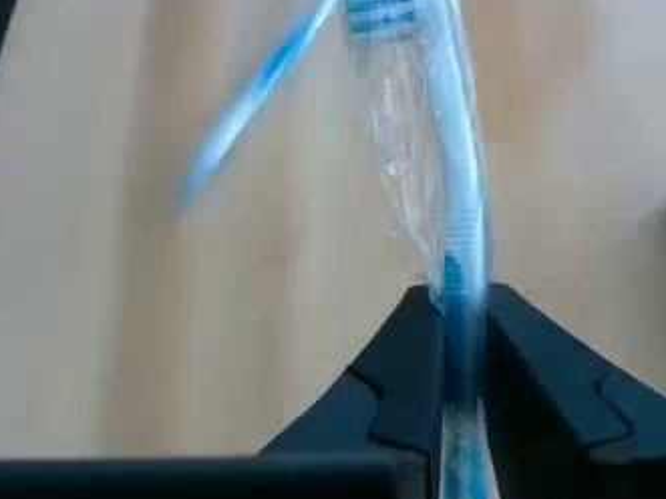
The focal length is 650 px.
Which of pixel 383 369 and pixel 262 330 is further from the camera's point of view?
pixel 262 330

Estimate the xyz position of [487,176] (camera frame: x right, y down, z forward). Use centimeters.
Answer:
(7.6, -3.6, 31.4)

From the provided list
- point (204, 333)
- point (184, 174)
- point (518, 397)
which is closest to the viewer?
point (518, 397)

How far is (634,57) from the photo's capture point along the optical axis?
0.360m

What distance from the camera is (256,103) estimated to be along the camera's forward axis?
0.316m

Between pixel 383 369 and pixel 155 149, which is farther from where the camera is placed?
pixel 155 149

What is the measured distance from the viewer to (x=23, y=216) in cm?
28.2

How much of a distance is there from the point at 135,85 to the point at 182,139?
38 mm

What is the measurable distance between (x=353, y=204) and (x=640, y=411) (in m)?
0.241

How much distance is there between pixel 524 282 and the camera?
0.291 m

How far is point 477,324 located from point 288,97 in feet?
0.806

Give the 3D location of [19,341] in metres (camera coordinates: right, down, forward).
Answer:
(-0.116, 0.034, 0.262)

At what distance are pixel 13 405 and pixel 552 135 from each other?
26.6 centimetres

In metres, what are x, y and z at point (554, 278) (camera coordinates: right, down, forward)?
(0.102, 0.013, 0.293)

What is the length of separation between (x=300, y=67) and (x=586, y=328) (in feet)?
0.611

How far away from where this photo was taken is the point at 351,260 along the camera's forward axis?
0.942 feet

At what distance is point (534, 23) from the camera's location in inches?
14.26

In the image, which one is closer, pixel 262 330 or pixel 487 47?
pixel 262 330

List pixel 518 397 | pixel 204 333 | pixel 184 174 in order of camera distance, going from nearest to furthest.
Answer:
1. pixel 518 397
2. pixel 204 333
3. pixel 184 174

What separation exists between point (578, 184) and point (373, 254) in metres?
0.114

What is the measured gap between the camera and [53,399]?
0.834 feet

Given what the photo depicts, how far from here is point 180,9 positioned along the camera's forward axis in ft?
1.104

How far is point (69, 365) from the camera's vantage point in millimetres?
260
